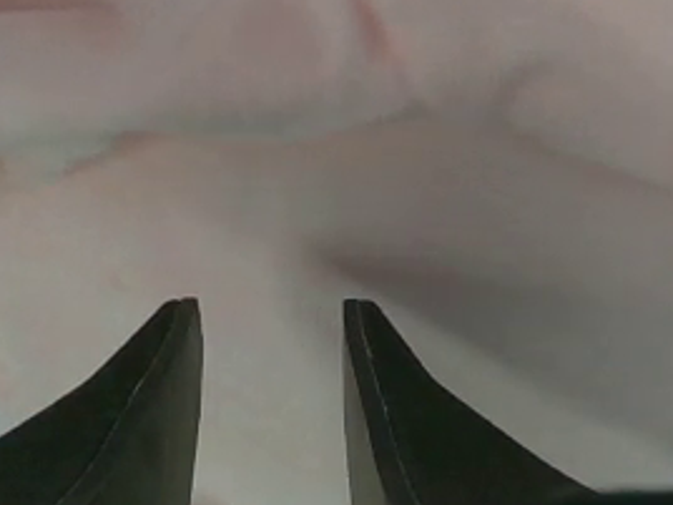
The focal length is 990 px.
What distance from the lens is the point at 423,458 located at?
87 mm

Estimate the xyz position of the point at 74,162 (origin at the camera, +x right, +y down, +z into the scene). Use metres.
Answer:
(-0.049, -0.017, 0.180)

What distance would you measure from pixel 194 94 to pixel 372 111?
1.07 inches

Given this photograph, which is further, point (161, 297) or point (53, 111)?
point (161, 297)

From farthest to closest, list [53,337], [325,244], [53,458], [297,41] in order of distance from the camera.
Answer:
[53,337]
[325,244]
[297,41]
[53,458]

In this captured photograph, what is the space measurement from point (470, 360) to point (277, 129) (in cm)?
5.0

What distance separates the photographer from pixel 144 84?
0.150 meters

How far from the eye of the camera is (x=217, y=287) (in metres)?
0.178

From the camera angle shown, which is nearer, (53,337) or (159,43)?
(159,43)

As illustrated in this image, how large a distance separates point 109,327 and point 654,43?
0.380ft

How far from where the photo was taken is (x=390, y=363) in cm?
11.5

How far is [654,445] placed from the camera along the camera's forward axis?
156mm

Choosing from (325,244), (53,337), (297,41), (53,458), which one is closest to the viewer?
(53,458)

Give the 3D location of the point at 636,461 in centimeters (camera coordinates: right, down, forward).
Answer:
(4.7, 3.3, 15.9)

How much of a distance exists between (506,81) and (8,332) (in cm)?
12.4

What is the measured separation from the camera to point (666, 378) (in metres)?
0.151

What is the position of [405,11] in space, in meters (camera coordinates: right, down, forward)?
(0.010, -0.035, 0.140)

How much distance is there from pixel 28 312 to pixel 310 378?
65 millimetres

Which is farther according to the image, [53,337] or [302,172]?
[53,337]

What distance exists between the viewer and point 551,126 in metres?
0.140

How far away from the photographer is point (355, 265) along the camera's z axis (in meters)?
0.165

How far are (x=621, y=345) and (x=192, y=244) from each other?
7.5cm

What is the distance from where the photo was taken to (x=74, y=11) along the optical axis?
159 millimetres
